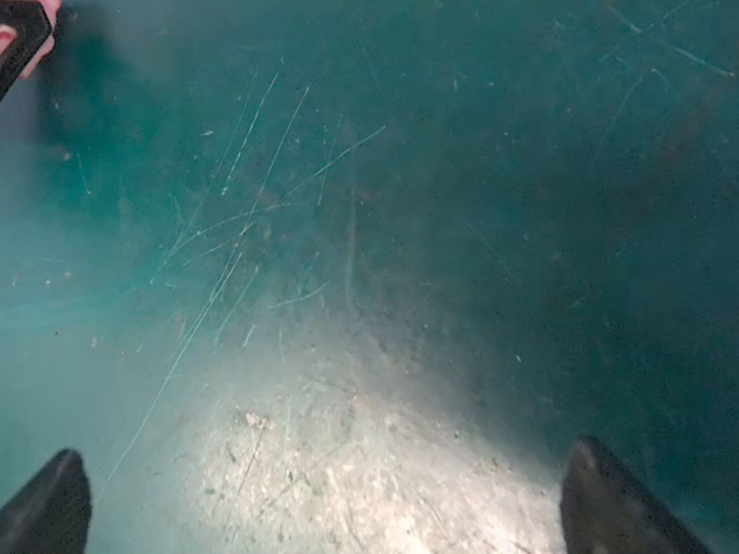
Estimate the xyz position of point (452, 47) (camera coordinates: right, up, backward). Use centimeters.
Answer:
(2.7, 7.1, -17.9)

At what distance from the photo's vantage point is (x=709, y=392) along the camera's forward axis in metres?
0.159

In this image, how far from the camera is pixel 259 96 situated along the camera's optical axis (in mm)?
204

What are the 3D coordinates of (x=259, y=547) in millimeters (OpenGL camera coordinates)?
(-37, -80, -203)

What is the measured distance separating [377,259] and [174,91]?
4.31 inches

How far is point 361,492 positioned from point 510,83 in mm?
127

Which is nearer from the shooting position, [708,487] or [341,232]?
[708,487]

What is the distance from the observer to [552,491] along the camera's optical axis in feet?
0.564

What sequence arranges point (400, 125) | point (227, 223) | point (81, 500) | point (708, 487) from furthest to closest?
point (227, 223), point (400, 125), point (708, 487), point (81, 500)

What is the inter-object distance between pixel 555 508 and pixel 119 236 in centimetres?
17.7

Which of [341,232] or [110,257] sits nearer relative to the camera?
[341,232]

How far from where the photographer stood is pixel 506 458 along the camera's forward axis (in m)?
0.176

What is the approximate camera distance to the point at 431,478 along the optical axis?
183 millimetres

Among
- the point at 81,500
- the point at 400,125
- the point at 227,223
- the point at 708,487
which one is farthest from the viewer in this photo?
the point at 227,223

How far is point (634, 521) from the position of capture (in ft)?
0.296

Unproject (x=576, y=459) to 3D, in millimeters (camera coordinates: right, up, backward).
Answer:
(34, -27, -108)

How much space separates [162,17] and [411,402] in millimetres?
175

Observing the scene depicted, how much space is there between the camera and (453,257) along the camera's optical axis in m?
0.180

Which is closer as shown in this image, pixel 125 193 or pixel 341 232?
pixel 341 232

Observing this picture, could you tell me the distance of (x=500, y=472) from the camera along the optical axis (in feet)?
0.580

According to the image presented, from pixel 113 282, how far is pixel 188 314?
0.132 feet

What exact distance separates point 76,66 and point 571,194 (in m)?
0.217

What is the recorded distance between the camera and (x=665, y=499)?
16.4 cm
